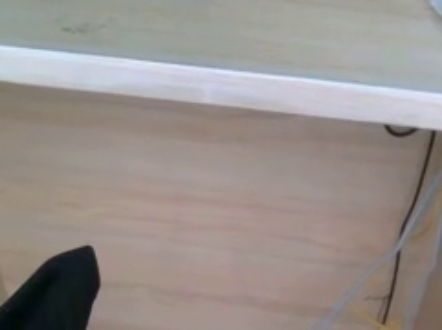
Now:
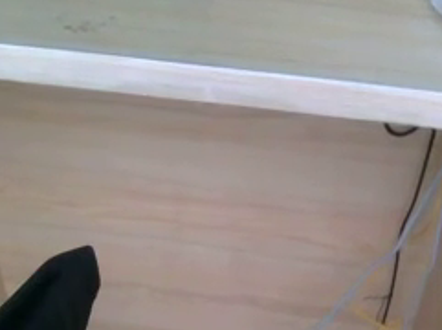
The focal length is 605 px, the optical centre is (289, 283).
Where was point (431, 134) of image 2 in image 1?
[431, 135]
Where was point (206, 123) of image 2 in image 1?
[206, 124]
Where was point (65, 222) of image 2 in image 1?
[65, 223]
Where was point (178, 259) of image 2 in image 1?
[179, 259]
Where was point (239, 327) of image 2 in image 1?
[239, 327]
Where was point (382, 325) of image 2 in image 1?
[382, 325]
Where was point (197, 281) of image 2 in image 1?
[197, 281]
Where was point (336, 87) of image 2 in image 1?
[335, 88]
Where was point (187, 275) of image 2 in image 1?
[188, 276]
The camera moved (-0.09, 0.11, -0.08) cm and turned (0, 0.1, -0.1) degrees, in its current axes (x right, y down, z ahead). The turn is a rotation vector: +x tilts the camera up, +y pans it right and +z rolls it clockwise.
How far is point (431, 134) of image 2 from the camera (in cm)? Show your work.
Same point in image 1: (431, 135)
Lens distortion: small
Without the rotation = (431, 135) rotated by (0, -0.1, 0.1) degrees = (430, 135)
Parallax in x = 430 − 431 = -1 px, too small to triangulate
Depth ≈ 78.5 cm
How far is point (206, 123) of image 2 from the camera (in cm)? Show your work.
Same point in image 1: (206, 124)
Lens distortion: small
Without the rotation = (206, 124) rotated by (0, -0.1, 0.1) degrees = (205, 124)
Parallax in x = 205 − 206 = -1 px, too small to triangulate
Depth ≈ 82.2 cm
